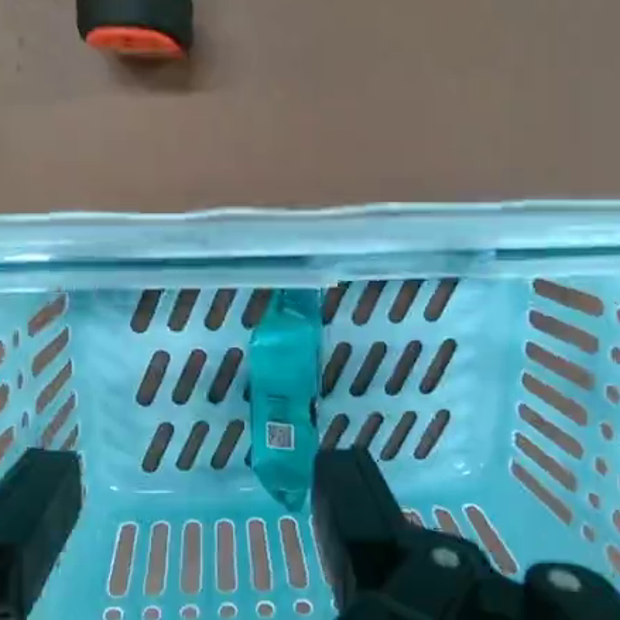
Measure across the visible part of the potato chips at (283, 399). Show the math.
Real span ~ 3.6 cm
Edges: (247, 398), (315, 401)
Apparent span = sqrt((315 - 247)**2 + (401 - 398)**2) = 68 px
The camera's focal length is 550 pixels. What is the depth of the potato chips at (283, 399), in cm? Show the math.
Distance from the camera = focal length * real span / apparent span = 550 * 3.6 / 68 = 29.1 cm
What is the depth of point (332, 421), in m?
0.34
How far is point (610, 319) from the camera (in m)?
0.26
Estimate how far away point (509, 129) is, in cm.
30.8
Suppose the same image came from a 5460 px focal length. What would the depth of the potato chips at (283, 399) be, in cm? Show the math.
Distance from the camera = focal length * real span / apparent span = 5460 * 3.6 / 68 = 289.1 cm
